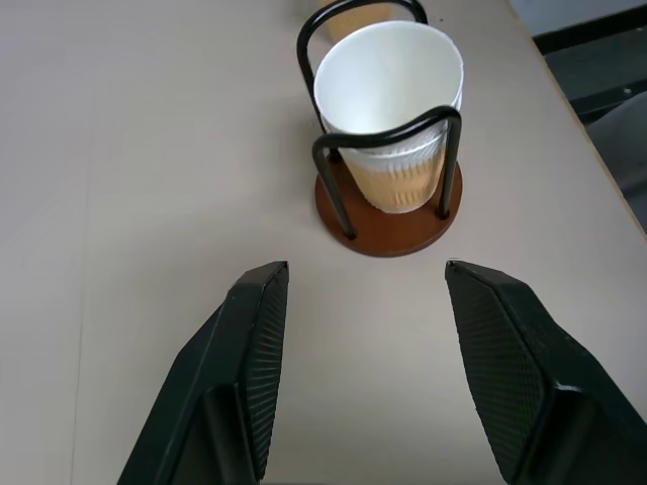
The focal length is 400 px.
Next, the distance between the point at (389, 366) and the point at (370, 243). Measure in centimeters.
Around 8.0 cm.
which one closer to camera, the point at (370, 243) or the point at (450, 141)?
The point at (450, 141) is in front.
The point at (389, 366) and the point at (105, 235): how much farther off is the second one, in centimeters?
8.1 cm.
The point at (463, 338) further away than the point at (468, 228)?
no
